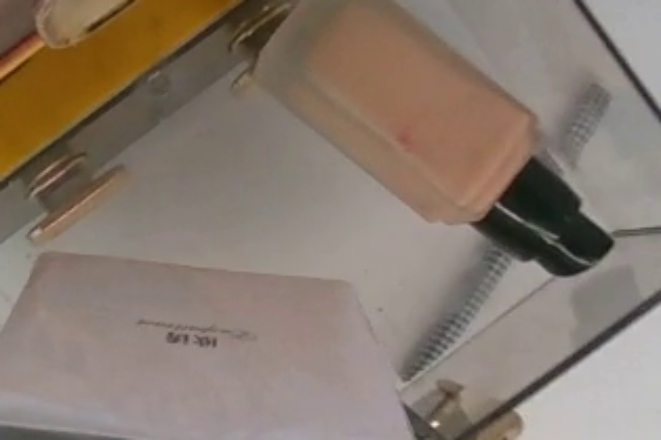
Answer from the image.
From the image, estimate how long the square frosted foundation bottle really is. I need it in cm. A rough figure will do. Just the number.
10
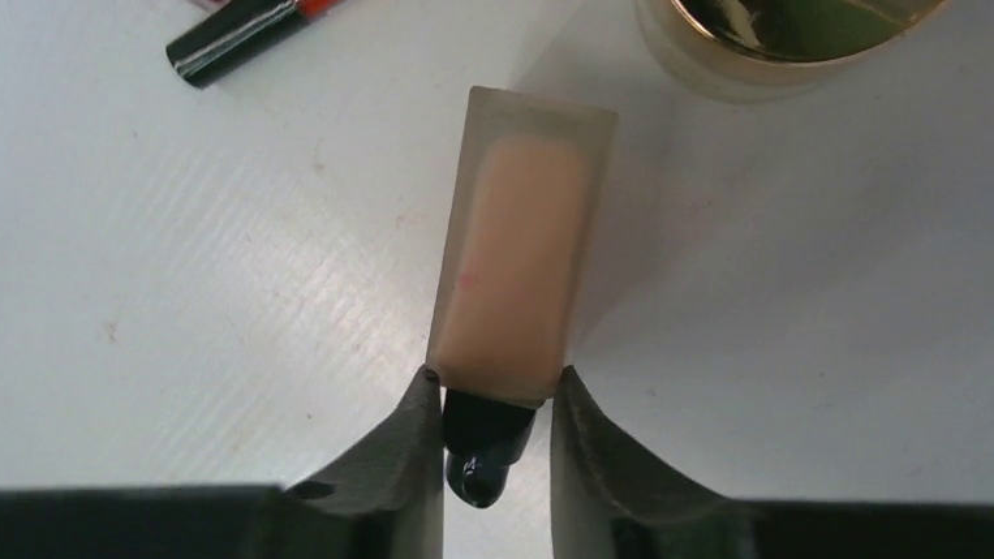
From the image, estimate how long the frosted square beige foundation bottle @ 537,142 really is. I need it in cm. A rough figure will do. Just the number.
9
